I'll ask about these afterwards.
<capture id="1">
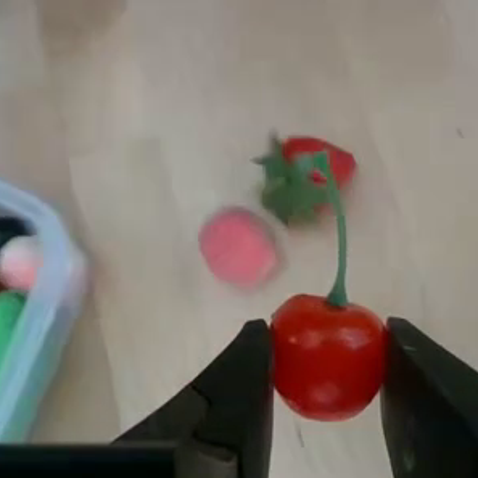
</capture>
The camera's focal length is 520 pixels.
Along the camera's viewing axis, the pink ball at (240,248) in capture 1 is 20.4 cm out.
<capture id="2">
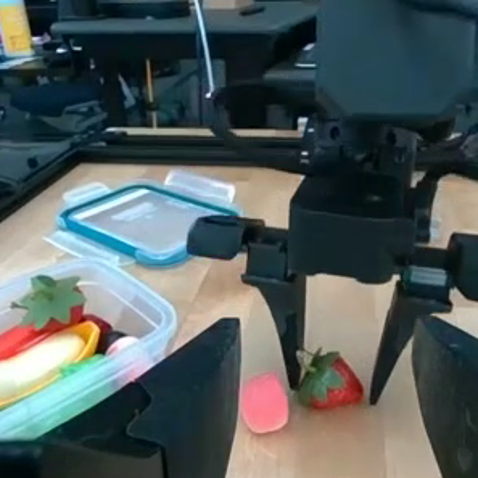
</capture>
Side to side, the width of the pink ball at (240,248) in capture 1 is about 2.8 cm.
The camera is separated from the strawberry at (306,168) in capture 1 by 19.9 cm.
